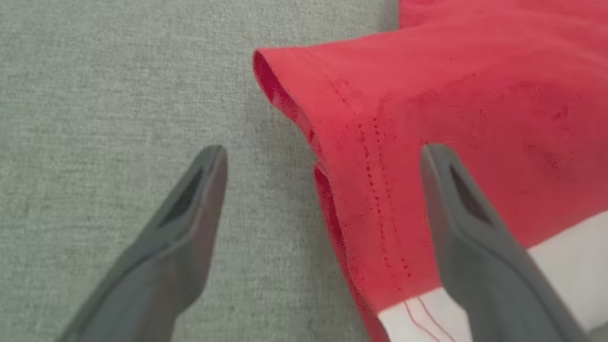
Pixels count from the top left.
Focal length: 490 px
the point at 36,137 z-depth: 165 millimeters.
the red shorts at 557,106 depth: 175 millimeters.
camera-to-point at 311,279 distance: 155 millimeters.
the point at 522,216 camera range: 171 millimeters.
